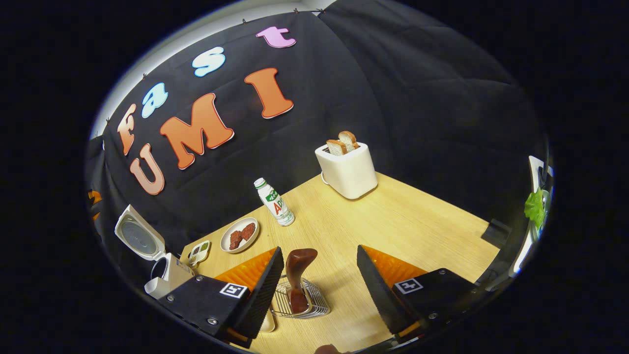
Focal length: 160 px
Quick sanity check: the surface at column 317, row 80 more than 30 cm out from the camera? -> Yes
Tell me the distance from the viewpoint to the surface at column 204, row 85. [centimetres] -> Its depth is about 48 cm.
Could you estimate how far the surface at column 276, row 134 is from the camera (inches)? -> It's about 28 in away.
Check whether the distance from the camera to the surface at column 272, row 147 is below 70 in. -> Yes
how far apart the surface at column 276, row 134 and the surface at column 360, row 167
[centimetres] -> Estimated: 47 cm.
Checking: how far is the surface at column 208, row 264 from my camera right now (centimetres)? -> Maybe 45 cm.
